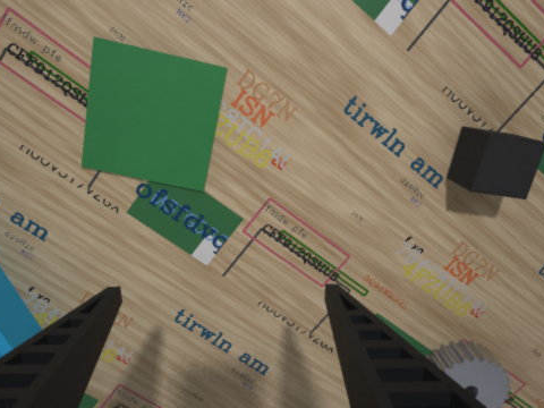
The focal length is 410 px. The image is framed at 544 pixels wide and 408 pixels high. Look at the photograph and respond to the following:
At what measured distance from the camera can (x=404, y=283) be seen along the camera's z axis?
0.870 ft

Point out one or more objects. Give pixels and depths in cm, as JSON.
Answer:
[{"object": "gear", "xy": [474, 371], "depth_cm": 26.7}, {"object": "tile", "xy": [151, 115], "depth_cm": 22.0}, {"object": "block", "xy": [495, 162], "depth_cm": 21.2}]

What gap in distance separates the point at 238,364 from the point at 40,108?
198mm

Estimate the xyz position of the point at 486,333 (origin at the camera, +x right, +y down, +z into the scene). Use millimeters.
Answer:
(143, 87, 281)

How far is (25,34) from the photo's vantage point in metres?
0.206

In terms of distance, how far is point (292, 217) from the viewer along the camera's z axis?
24.6 cm

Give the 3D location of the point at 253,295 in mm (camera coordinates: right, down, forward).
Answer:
(-12, 58, 261)

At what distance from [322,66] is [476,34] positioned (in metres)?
0.082

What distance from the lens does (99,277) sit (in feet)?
0.823

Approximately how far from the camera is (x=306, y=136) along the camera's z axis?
0.232 m

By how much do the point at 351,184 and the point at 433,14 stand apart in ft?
0.319

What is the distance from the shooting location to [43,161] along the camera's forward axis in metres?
0.227

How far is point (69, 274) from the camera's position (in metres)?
0.249

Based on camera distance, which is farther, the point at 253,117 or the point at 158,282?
the point at 158,282

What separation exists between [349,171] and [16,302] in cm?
21.5

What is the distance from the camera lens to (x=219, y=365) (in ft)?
0.907
